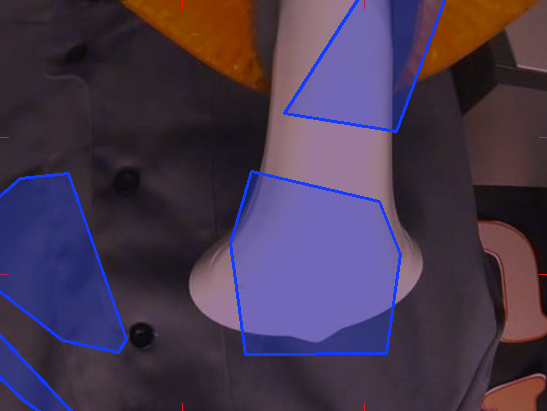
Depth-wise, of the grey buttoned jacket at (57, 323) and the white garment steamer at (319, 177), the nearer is the white garment steamer.
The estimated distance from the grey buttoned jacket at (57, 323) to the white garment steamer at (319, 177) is 19.5 cm.
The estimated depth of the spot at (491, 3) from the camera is 8.2 cm.
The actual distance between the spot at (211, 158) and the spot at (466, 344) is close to 19.1 cm.
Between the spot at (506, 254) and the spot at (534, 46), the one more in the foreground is the spot at (534, 46).
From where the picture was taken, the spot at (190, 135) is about 23.8 cm away.
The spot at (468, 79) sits 26.6 cm from the camera.
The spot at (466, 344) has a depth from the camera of 22.0 cm.
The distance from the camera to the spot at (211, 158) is 23.7 cm.
